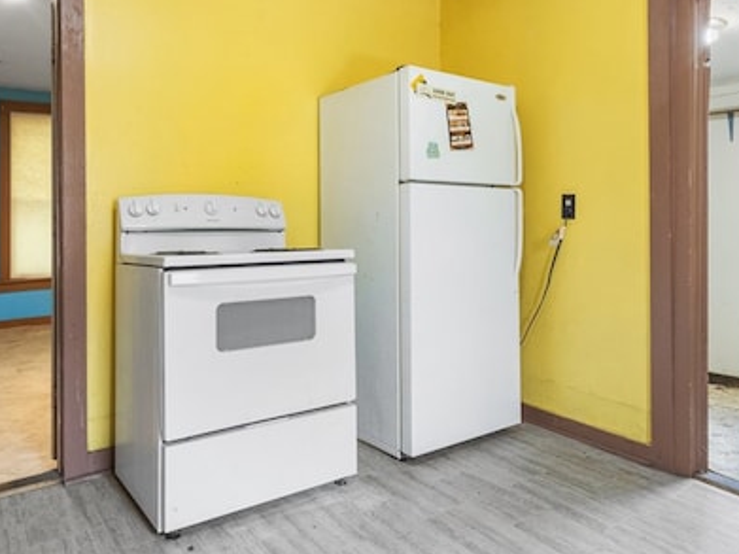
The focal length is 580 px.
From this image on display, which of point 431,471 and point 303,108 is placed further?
point 303,108

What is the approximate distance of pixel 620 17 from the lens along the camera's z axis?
7.94 ft

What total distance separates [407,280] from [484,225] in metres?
0.49

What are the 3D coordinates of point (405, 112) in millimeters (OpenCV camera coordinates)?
(147, -677, 2354)

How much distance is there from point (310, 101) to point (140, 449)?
1771 millimetres

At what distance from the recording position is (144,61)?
239 centimetres

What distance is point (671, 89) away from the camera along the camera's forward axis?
227 centimetres

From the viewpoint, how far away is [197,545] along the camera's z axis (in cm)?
188

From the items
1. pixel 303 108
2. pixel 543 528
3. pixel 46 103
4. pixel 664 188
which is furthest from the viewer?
pixel 46 103

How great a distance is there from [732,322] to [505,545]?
3.22 metres

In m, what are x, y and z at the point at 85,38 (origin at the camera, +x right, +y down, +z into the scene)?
(-1.12, -0.94, 2.26)

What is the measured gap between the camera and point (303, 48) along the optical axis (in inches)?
112

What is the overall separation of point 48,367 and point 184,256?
3.22m

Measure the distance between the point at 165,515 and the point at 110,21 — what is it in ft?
6.15

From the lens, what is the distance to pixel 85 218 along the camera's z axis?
7.51 feet

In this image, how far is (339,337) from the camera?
2.20 metres

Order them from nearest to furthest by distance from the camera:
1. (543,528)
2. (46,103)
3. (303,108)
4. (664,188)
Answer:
(543,528)
(664,188)
(303,108)
(46,103)

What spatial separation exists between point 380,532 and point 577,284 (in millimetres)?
1424

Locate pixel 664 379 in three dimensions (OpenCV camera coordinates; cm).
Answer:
(119, 41, 235)

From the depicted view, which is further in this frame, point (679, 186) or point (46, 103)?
point (46, 103)

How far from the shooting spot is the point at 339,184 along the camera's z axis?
109 inches

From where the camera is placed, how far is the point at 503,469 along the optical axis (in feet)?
7.92

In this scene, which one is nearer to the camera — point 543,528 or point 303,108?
point 543,528
